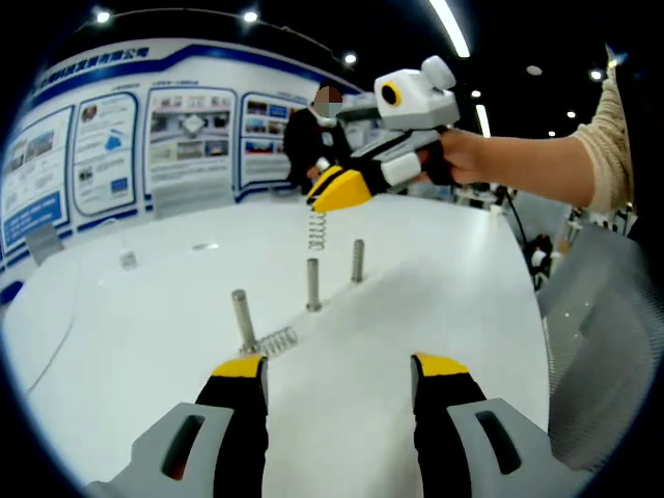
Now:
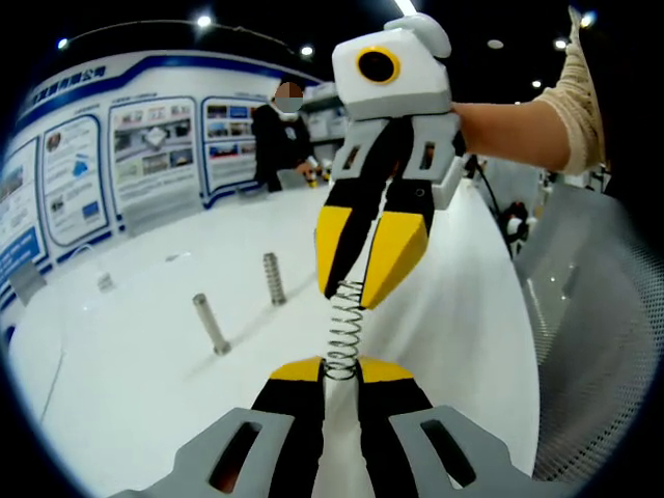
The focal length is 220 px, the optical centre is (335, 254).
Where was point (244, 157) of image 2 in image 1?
[279, 156]
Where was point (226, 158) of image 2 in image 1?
[261, 155]
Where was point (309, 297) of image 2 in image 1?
[344, 305]
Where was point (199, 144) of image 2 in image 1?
[236, 138]
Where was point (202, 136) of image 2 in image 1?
[240, 130]
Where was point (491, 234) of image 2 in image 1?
[516, 261]
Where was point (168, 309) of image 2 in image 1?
[194, 298]
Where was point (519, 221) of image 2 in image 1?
[543, 254]
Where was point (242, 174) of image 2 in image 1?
[276, 173]
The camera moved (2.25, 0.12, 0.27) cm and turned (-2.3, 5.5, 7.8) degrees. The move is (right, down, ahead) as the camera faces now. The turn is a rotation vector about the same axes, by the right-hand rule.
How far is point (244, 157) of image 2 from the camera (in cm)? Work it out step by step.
In image 1: (279, 156)
Lens distortion: too large to triangulate
Estimated depth: about 217.8 cm
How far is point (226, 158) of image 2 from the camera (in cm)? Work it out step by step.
In image 1: (261, 155)
Lens distortion: too large to triangulate
Estimated depth: about 199.7 cm
